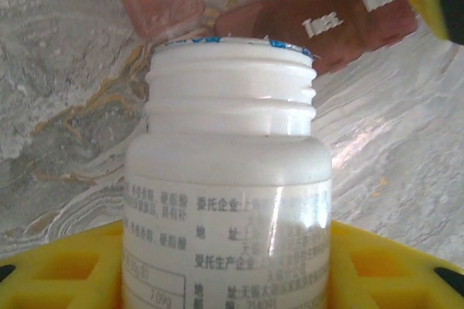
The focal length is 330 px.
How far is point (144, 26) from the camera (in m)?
0.121
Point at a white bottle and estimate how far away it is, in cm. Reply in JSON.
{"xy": [228, 172], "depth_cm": 5.0}
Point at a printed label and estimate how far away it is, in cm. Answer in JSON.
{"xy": [206, 246], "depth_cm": 5.0}
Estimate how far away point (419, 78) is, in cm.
16.8
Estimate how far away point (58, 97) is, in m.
0.142
